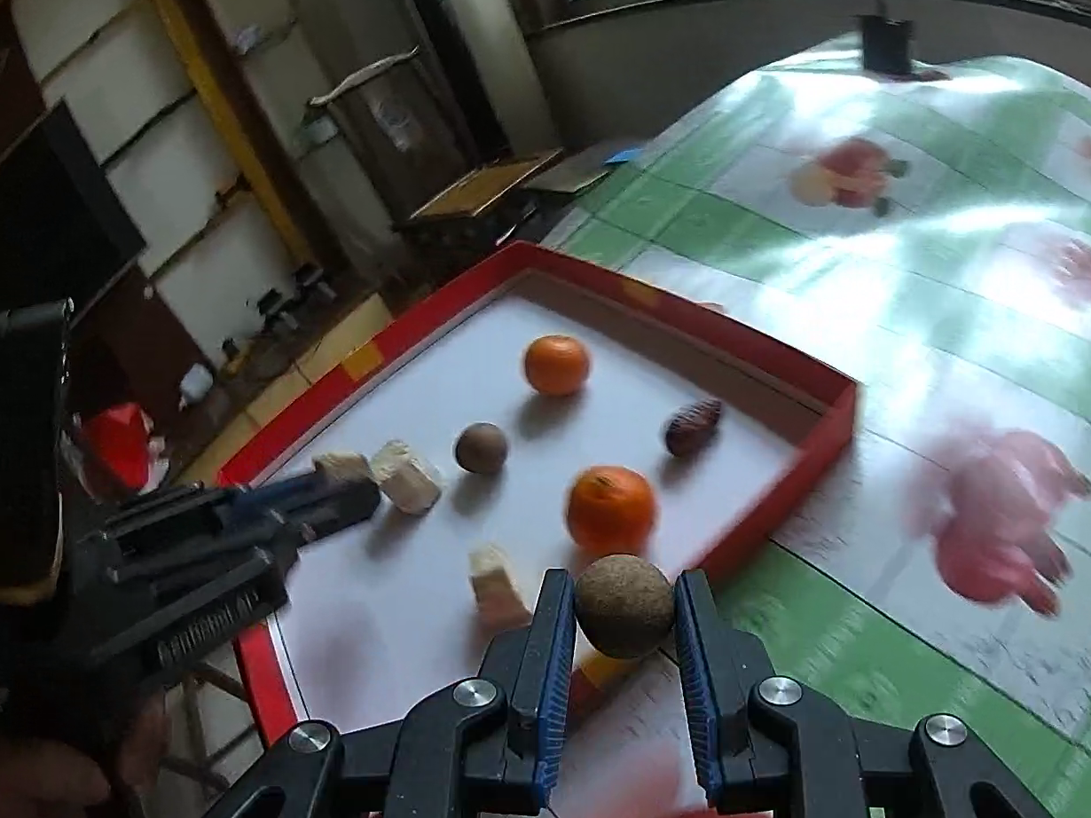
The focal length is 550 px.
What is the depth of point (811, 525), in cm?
20.1
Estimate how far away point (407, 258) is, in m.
1.692
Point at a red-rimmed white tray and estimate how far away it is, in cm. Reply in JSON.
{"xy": [375, 626], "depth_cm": 21.3}
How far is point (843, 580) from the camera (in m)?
0.182
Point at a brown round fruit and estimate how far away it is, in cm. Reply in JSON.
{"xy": [621, 594], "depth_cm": 11.2}
